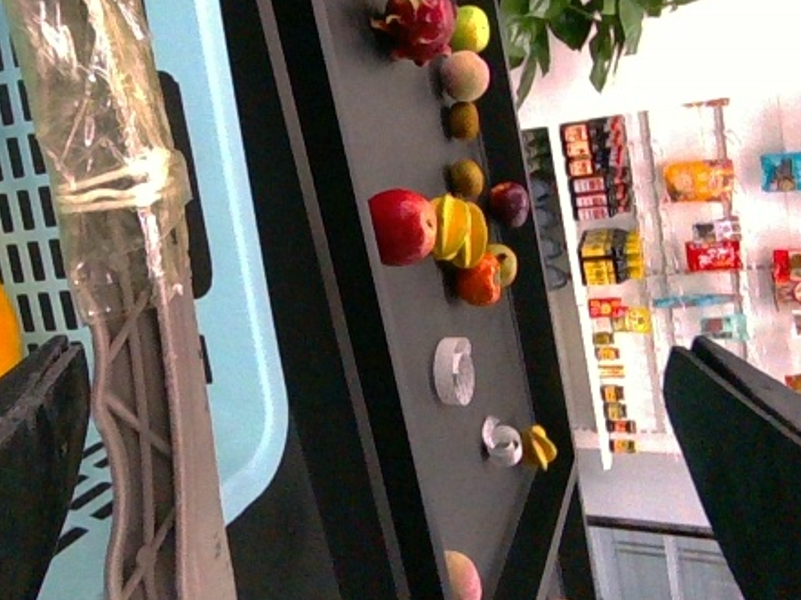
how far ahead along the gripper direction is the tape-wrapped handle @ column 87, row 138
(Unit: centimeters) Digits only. 1.6
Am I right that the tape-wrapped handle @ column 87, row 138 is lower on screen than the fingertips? no
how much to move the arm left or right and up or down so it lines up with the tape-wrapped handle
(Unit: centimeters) 3.9 left and 2.9 up
